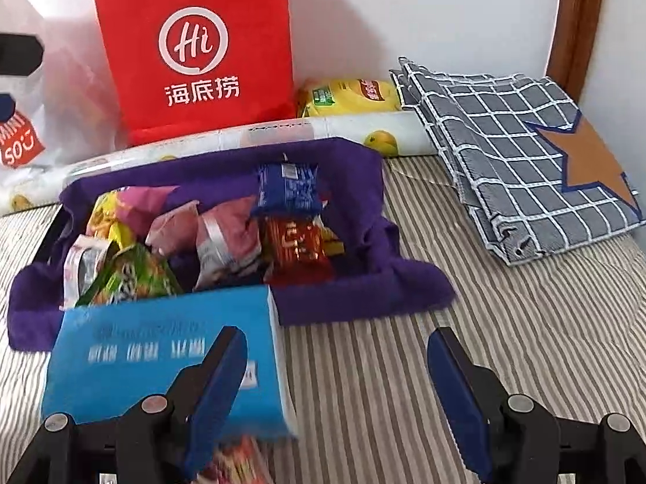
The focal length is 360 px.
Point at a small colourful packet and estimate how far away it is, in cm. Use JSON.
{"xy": [286, 185], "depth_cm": 25.6}
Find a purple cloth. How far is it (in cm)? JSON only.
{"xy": [373, 285], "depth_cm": 24.5}
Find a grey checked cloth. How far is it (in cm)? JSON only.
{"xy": [506, 172], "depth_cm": 34.6}
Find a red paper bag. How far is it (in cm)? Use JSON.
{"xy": [196, 32], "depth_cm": 33.1}
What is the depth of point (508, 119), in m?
0.415
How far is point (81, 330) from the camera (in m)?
0.182
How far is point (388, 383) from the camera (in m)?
0.226
